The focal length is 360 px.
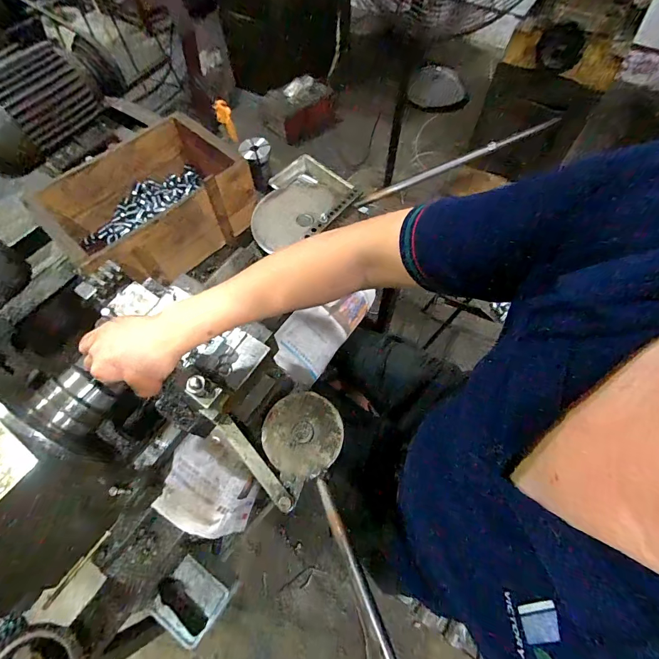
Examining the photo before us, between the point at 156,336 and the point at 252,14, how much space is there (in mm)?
2685

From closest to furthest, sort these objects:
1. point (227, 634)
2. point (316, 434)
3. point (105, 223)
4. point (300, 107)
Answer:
point (316, 434) → point (105, 223) → point (227, 634) → point (300, 107)

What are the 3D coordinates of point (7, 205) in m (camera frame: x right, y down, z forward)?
(-0.769, -0.297, 0.850)

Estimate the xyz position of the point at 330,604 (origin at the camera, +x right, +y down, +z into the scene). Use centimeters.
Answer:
(0.3, 81.6, 105.6)

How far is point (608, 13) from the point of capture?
134.2 centimetres

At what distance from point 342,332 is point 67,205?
593 mm

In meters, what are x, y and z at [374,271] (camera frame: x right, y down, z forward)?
(0.044, -0.056, 0.345)

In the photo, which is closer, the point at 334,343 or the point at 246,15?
the point at 334,343

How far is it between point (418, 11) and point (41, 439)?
2827mm

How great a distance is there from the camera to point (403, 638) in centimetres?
105.4

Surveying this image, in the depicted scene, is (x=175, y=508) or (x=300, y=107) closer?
(x=175, y=508)

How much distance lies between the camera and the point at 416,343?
70.9 cm

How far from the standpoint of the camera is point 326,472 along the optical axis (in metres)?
0.42

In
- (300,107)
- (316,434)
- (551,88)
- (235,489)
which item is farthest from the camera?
(300,107)

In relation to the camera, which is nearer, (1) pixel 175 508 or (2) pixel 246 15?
(1) pixel 175 508

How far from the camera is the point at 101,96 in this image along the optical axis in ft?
2.70

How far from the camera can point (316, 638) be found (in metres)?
1.05

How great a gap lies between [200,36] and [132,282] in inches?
89.60

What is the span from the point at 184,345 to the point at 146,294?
0.759ft

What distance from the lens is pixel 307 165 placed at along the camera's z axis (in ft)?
2.85

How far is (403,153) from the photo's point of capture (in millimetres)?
1885

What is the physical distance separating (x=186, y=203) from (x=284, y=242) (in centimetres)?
20.3

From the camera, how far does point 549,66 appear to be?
57.43 inches
